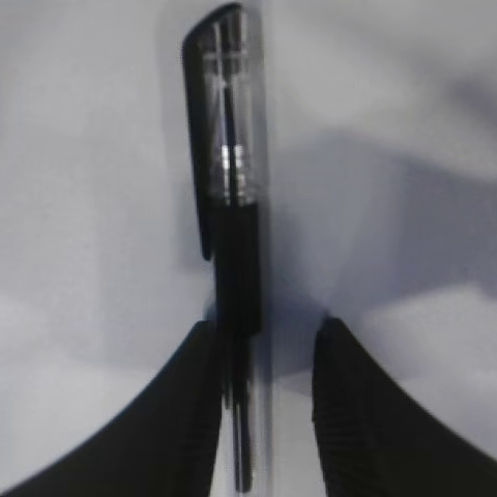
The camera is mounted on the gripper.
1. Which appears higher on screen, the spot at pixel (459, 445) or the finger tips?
the finger tips
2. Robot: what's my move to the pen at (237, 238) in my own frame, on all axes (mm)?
6 mm left, 27 mm up, 4 mm back
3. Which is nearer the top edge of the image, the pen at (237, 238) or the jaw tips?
the pen at (237, 238)
